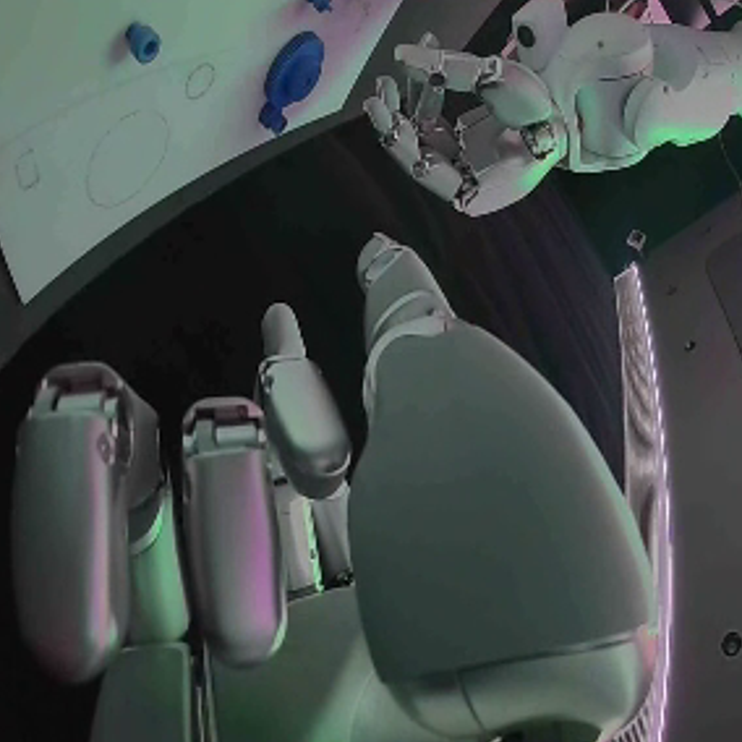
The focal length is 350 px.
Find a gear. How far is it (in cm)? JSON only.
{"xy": [288, 71], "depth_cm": 24.8}
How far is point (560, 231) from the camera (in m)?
2.077
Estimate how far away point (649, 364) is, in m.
2.254
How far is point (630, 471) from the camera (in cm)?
188.6
